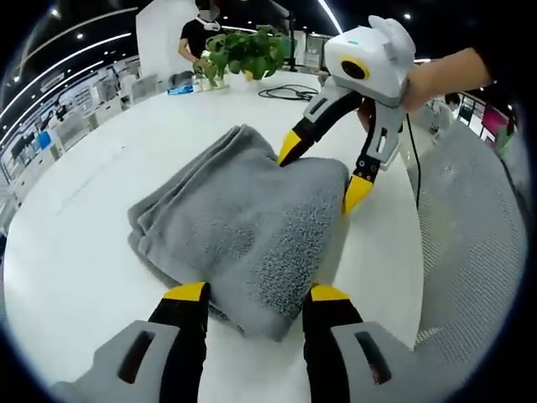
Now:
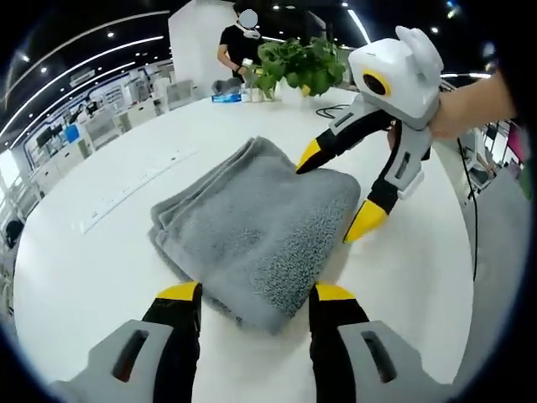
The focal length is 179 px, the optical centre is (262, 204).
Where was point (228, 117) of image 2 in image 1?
[176, 108]
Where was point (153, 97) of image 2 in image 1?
[120, 95]
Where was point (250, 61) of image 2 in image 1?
[208, 53]
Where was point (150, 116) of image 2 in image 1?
[115, 113]
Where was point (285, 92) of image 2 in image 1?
[231, 79]
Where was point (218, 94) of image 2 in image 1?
[173, 87]
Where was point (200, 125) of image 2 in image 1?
[151, 117]
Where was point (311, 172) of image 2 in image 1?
moved
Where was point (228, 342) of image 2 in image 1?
[133, 271]
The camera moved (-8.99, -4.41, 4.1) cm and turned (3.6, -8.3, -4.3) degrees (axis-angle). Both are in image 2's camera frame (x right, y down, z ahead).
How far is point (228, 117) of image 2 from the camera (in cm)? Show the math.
Same point in image 1: (176, 108)
Lens distortion: too large to triangulate
Depth by eye ≈ 51.4 cm
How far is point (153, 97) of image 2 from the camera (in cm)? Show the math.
Same point in image 1: (120, 95)
Lens distortion: too large to triangulate
Depth by eye ≈ 196.5 cm
